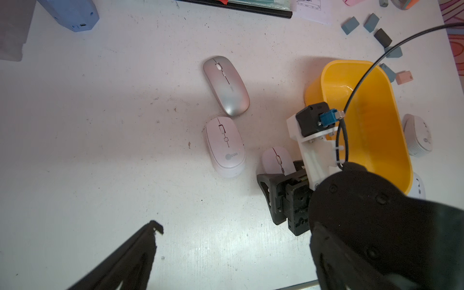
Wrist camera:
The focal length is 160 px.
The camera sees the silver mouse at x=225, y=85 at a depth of 11.7 in.
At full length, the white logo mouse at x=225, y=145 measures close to 3.9 in.
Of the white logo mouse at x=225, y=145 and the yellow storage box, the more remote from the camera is the yellow storage box.
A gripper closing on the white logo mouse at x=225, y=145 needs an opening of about 2.3 in.
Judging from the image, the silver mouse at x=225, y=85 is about 4.4 in long.
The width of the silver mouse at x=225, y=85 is 2.3 in.
